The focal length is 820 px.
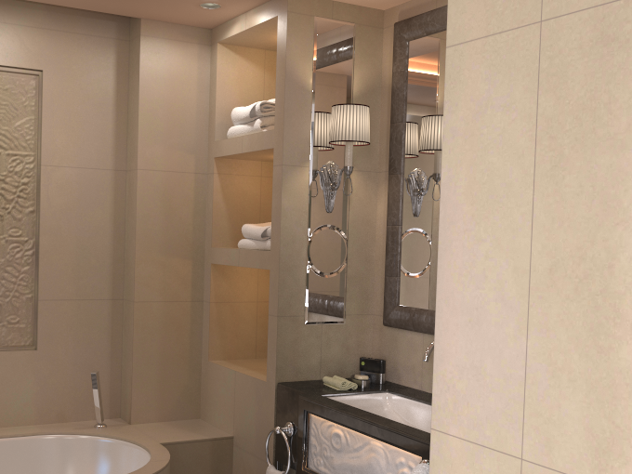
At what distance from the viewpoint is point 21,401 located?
3.80 metres

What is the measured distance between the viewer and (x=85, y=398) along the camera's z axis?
3.96 m

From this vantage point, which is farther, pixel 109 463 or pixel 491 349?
pixel 109 463

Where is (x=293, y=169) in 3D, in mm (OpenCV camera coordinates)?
(-98, -285, 3510)

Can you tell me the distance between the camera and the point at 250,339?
4188mm

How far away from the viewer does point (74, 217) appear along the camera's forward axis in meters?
3.92

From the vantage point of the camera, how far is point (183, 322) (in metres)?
4.07

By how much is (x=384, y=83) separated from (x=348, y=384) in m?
1.35

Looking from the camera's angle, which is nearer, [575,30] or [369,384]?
[575,30]

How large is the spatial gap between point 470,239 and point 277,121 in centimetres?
230

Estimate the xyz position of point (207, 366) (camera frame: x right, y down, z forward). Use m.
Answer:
(-0.54, 0.65, 4.07)

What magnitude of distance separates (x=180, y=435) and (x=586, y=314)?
2931 mm

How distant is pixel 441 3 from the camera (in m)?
3.42

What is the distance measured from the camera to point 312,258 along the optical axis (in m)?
3.56

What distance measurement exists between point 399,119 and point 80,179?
1550 mm

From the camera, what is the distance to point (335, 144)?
3.55 meters

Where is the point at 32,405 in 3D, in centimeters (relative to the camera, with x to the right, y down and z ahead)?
(-135, 80, 382)

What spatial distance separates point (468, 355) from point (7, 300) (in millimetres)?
2987

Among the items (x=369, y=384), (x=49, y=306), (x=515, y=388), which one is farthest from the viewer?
(x=49, y=306)

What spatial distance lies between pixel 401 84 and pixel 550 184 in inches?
96.2

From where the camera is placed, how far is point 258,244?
3.72 metres

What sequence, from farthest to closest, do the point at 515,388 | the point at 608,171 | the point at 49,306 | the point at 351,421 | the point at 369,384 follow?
1. the point at 49,306
2. the point at 369,384
3. the point at 351,421
4. the point at 515,388
5. the point at 608,171

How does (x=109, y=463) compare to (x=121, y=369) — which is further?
(x=121, y=369)
